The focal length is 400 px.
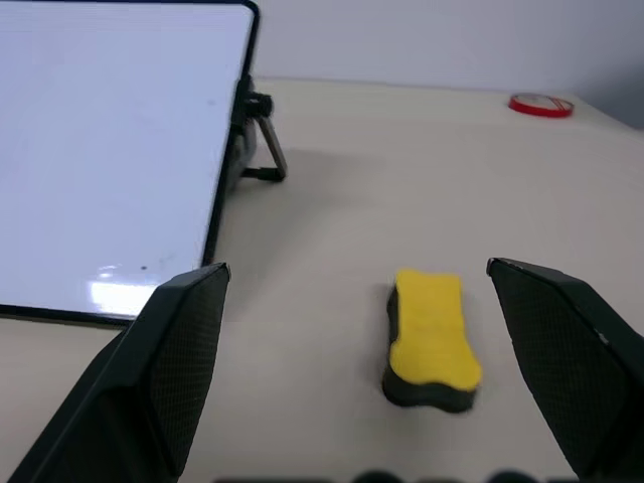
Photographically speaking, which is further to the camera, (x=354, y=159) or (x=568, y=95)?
(x=568, y=95)

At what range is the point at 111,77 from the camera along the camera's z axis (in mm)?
231

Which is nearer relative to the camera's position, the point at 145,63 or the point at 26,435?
the point at 26,435

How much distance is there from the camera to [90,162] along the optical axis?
0.213 metres

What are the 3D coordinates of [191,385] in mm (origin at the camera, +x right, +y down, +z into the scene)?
(-24, 28, 76)

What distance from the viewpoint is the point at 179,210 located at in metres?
0.203

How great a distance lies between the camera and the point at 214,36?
0.239m

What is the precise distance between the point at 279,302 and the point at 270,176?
0.141 m

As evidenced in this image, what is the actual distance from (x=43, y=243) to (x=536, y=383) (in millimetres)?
219

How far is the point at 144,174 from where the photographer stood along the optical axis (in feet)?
0.689

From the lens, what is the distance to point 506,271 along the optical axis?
96mm

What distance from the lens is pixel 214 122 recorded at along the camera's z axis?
0.220 metres

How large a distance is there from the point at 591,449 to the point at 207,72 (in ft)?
0.784

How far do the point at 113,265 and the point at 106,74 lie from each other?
11.9 cm

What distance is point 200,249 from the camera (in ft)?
0.641

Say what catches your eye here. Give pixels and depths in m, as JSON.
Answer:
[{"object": "eraser", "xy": [433, 341], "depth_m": 0.170}]

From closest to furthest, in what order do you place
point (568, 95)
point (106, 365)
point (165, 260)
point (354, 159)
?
1. point (106, 365)
2. point (165, 260)
3. point (354, 159)
4. point (568, 95)

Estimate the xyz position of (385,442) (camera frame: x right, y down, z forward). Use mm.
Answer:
(26, 76, 150)
